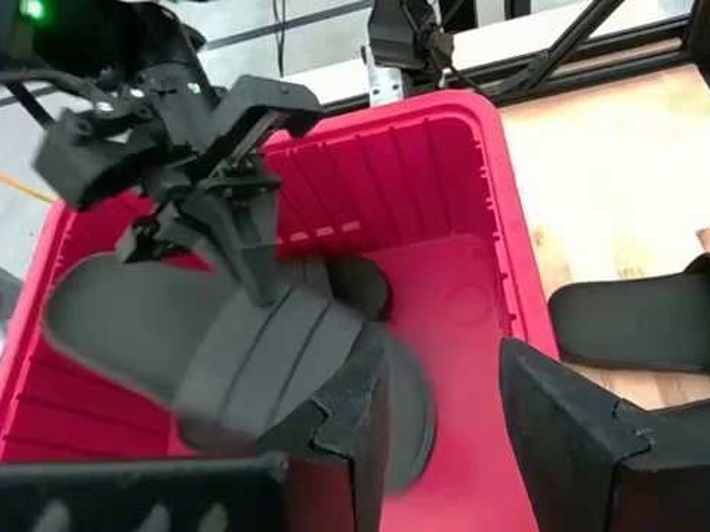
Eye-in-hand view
Distance of the point at x=219, y=175 from the lens?
=> 28.7 cm
What's the range from the camera to the point at x=258, y=123?
=> 26.8 cm
Tell me the distance from the camera to the point at x=429, y=287.
=> 56.2 cm
Depth to the point at x=184, y=98, please.
=> 29.9 cm
Let me know the depth of the point at x=147, y=442.
=> 53.1 cm
Is the gap between the camera and the point at x=595, y=50 smaller than 100 cm?
=> Yes
